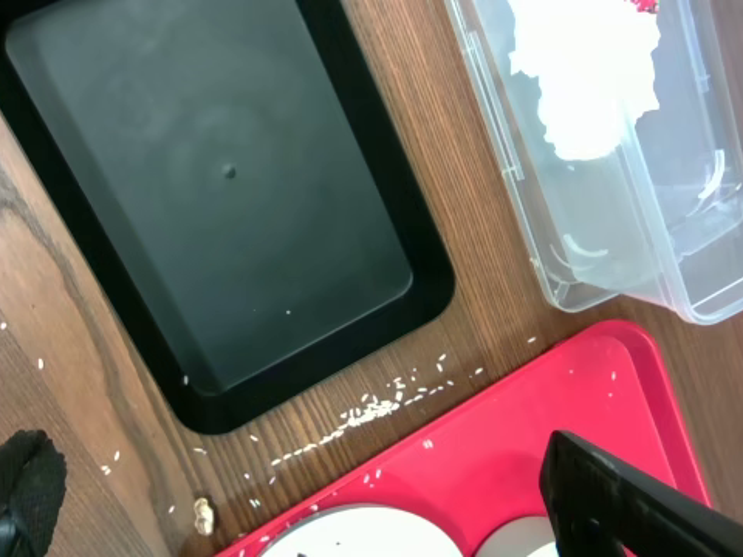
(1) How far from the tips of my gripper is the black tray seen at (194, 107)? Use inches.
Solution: 10.1 inches.
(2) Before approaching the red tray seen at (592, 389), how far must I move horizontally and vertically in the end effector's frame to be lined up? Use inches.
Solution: 8.9 inches right and 6.9 inches down.
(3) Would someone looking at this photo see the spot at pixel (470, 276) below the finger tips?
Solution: No.
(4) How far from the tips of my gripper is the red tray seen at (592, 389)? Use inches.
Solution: 14.7 inches.
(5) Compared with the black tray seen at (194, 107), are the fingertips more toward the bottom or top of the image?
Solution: Bottom.
